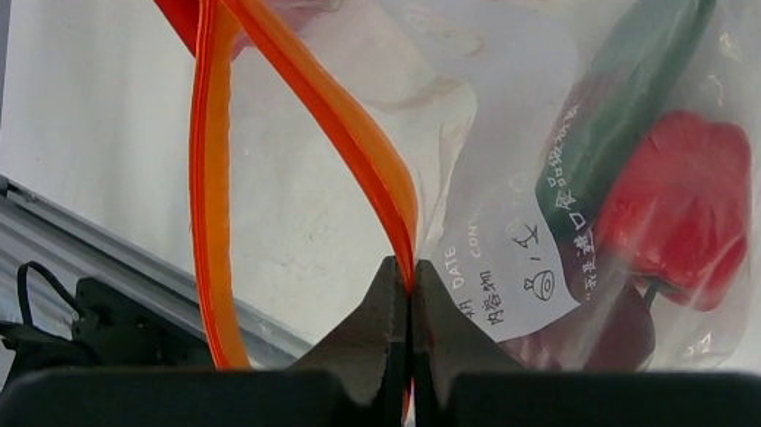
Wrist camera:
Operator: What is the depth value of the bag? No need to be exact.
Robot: 30 centimeters
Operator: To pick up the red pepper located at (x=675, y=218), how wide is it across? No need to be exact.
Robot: 7 centimeters
